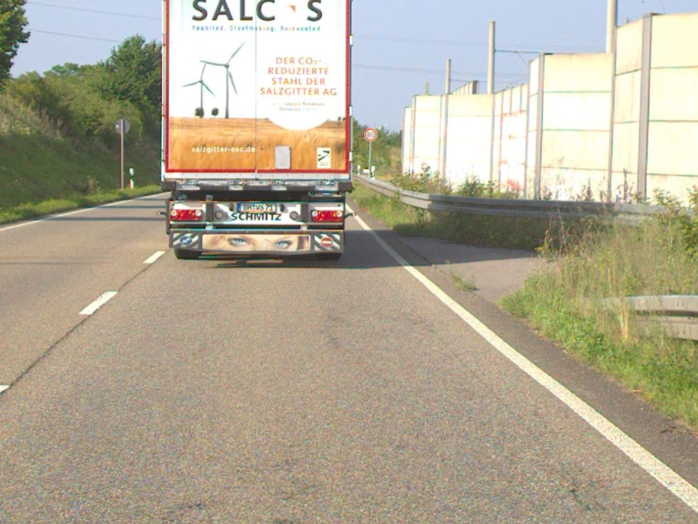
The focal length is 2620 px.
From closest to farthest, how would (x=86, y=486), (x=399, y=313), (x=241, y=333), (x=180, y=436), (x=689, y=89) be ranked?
(x=86, y=486) < (x=180, y=436) < (x=241, y=333) < (x=399, y=313) < (x=689, y=89)

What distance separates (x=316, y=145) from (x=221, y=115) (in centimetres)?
132

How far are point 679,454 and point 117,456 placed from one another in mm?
2889

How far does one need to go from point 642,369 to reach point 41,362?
14.0 feet

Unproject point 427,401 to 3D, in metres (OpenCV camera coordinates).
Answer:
(0.49, 0.86, 16.32)

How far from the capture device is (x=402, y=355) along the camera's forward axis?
65.2ft

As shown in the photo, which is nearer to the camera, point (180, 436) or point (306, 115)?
point (180, 436)

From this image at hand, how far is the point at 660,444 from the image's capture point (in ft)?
46.0

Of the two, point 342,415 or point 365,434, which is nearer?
point 365,434

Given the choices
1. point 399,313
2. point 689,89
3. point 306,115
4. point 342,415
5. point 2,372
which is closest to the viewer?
point 342,415

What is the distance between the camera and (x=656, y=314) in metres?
19.9

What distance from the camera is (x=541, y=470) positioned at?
12.8 metres

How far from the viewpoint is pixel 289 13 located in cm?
3384

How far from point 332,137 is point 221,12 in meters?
2.18

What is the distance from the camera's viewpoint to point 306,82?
33998 mm

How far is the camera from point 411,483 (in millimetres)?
12285

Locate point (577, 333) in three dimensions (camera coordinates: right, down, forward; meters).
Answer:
(1.88, 0.58, 21.59)

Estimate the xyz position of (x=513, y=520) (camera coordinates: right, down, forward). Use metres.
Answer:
(0.69, 1.07, 11.04)

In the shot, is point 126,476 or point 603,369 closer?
point 126,476

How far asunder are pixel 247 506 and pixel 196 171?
2292 centimetres

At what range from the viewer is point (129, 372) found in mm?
18136

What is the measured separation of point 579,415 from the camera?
15505mm

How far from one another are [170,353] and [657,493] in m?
8.21
